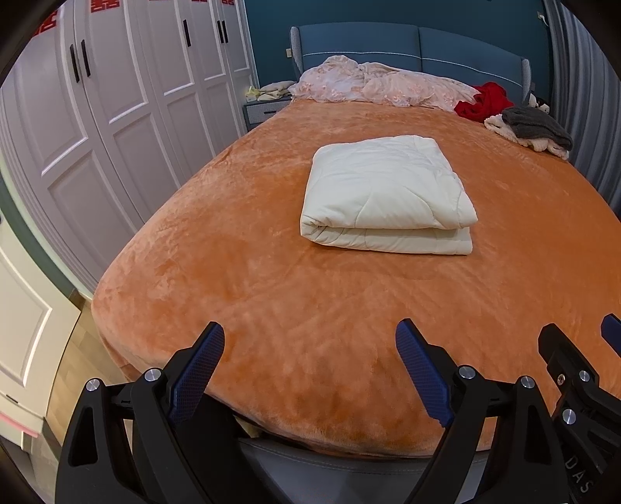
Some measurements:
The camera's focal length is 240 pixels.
What's the distance from my viewpoint to the point at (420, 101)? Reply in plain English.
Roughly 1037 mm from the viewpoint.

What's the distance from my viewpoint to the point at (136, 271)? Reply in plain English.
Roughly 360 mm from the viewpoint.

What's the distance from my viewpoint to the point at (335, 359)? Reply in plain English.
Roughly 244 mm from the viewpoint.

